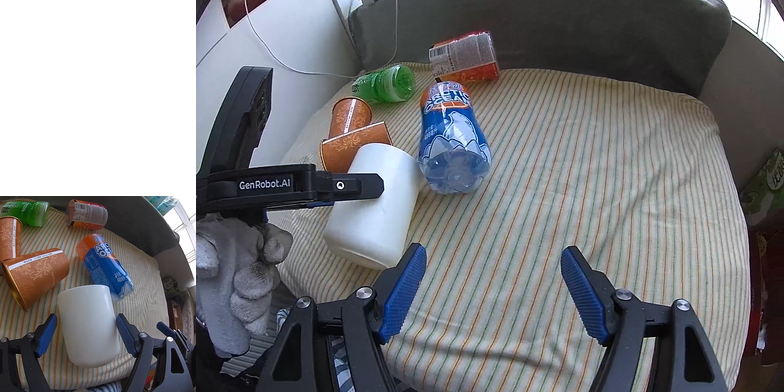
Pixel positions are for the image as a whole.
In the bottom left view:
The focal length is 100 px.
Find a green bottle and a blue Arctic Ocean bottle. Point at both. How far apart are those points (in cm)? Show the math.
Green bottle: pixel (28, 212), depth ≈ 13.7 cm
Blue Arctic Ocean bottle: pixel (104, 266), depth ≈ 15.1 cm
Offset across the image ≈ 19.5 cm
Depth offset = 15.1 - 13.7 = 1.4 cm
Straight-line distance = √(offset across the image² + depth offset²) = √(19.5² + 1.4²) = 19.6 cm
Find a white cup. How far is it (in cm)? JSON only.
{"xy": [88, 323], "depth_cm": 9.7}
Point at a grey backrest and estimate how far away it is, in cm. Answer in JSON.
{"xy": [129, 213], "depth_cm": 26.5}
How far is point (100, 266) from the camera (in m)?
0.153
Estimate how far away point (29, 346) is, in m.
0.058
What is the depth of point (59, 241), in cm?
20.2
